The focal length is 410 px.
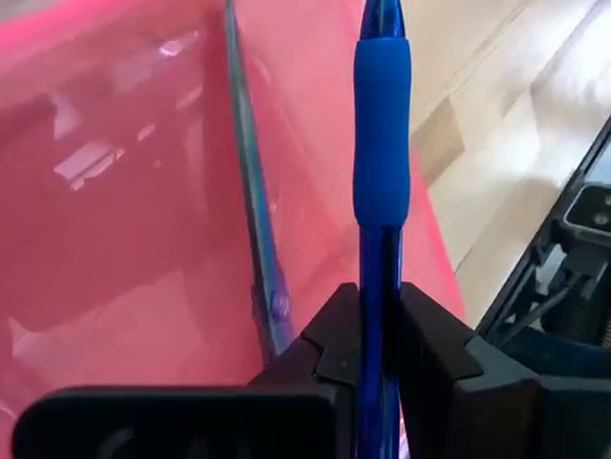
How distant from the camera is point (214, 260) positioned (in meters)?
0.136

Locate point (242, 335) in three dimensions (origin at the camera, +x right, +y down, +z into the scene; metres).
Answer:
(-0.022, 0.037, 0.147)

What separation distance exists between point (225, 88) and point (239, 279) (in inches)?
2.43

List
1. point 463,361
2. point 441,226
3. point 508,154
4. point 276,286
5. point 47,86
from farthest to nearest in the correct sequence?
1. point 508,154
2. point 441,226
3. point 276,286
4. point 47,86
5. point 463,361

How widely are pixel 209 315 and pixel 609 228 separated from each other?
247 mm

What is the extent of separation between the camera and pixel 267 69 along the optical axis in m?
0.134

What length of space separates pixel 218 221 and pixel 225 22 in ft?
0.194

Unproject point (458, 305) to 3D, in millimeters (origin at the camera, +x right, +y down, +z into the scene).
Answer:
(87, 43, 226)

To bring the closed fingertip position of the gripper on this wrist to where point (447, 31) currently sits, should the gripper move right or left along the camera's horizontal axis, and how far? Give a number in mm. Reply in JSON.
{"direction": "right", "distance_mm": 44}

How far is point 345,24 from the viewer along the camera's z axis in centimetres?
14.9

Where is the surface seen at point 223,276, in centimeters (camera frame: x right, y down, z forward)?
(-2.7, 1.5, 13.9)

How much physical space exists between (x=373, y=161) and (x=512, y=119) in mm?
183

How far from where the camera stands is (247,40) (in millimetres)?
129

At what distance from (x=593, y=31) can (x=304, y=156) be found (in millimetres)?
257

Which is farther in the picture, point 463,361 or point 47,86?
point 47,86

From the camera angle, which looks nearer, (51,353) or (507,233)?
(51,353)

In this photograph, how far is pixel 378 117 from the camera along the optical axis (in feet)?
0.268

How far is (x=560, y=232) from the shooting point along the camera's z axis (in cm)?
26.1

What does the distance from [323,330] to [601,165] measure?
351 millimetres

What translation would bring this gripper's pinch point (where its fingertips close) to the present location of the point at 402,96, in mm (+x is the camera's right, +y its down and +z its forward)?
(0, -47, -27)

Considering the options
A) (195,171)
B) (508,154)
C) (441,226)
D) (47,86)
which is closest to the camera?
(47,86)

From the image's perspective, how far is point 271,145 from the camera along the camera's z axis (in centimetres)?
14.0

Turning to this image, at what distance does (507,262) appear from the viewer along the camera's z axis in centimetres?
25.2

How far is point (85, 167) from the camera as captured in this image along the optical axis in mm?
111

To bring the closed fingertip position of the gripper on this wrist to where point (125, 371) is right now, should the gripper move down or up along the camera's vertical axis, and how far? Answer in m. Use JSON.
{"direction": "down", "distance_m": 0.022}

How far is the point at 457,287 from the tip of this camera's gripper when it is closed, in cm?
13.3
